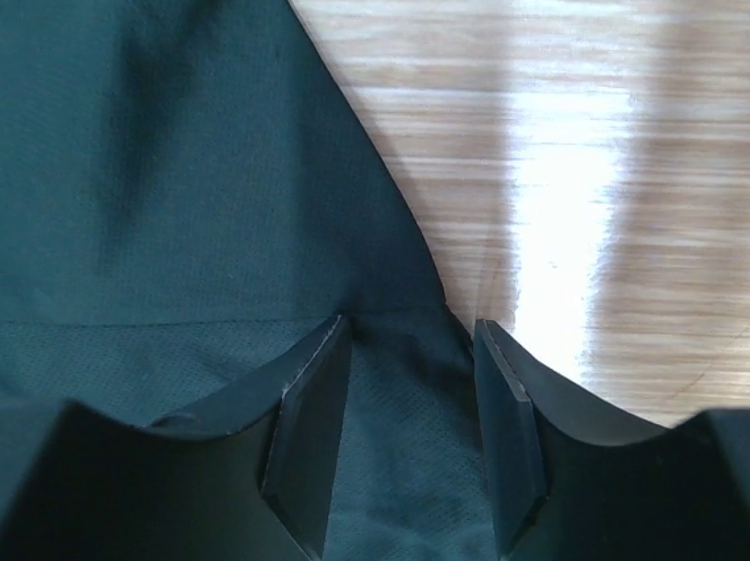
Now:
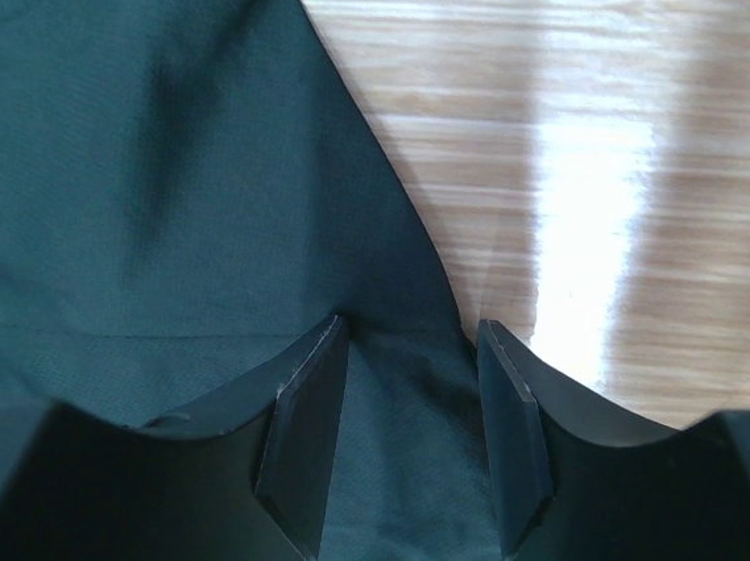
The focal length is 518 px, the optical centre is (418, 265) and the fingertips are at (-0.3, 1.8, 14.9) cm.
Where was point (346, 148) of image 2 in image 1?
[325, 125]
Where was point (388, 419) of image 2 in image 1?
[377, 401]
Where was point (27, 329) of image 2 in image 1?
out of view
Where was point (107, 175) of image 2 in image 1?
[78, 156]
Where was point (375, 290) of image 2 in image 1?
[359, 271]
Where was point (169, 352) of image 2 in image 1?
[148, 340]
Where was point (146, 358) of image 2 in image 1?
[125, 347]
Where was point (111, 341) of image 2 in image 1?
[88, 331]
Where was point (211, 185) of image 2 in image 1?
[187, 166]
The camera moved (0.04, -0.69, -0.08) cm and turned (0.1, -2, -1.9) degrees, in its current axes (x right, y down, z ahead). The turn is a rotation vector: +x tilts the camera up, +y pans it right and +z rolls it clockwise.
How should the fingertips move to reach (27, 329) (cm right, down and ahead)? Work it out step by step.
Match in image 1: out of view, so can't triangulate
Depth ≈ 16.4 cm
Right of the camera ≈ -12.6 cm
Down from the camera ≈ 2.1 cm
Offset = (right, down, depth) - fingertips = (-12.6, 2.1, 16.4) - (-0.3, 1.8, 14.9) = (-12.3, 0.3, 1.5) cm
Would the fingertips close on that exact spot? no
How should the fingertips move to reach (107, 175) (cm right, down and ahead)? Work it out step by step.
Match in image 1: (78, 156)
Lens distortion: small
With the camera's turn undone = (78, 156) rotated by (-0.1, 2, 1.9) degrees = (107, 149)
Parallax in y = 149 - 175 = -26 px
Pixels from centre = 149 - 265 = -116 px
Depth = (focal length · move down - pixels from centre · move ahead) / parallax = (518 · (-0.69) - (-116) · (-0.08)) / (-26) = (-357.42 - 9.28) / (-26) = -366.7 / (-26) = 14.1 cm
Right of the camera = (x - centre x) · depth / focal length = (107 - 418) · 14.1 / 518 = -8.5 cm
Down from the camera = (y - centre y) · depth / focal length = (175 - 265) · 14.1 / 518 = -2.4 cm
Offset = (right, down, depth) - fingertips = (-8.5, -2.4, 14.1) - (-0.3, 1.8, 14.9) = (-8.2, -4.2, -0.8) cm
Would the fingertips close on that exact spot? no
